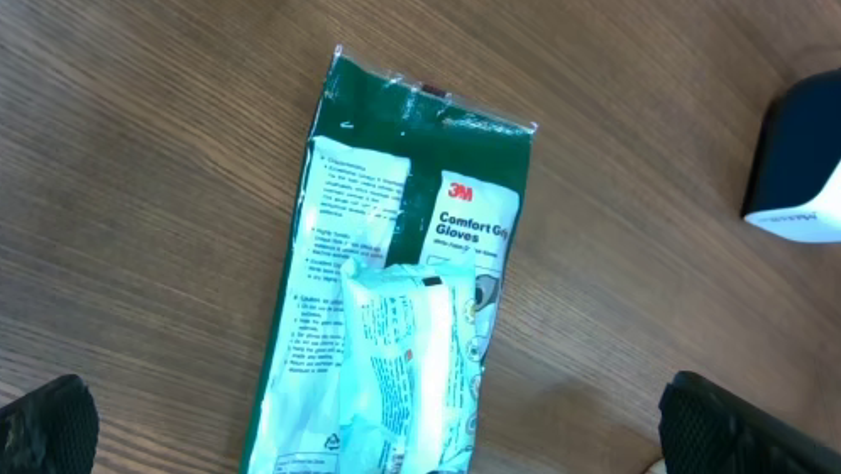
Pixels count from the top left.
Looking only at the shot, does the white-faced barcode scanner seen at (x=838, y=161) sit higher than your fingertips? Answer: Yes.
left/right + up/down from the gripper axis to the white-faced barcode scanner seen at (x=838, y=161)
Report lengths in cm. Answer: Right by 30.0 cm, then down by 5.5 cm.
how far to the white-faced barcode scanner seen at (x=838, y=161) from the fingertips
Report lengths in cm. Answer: Approx. 40.3 cm.
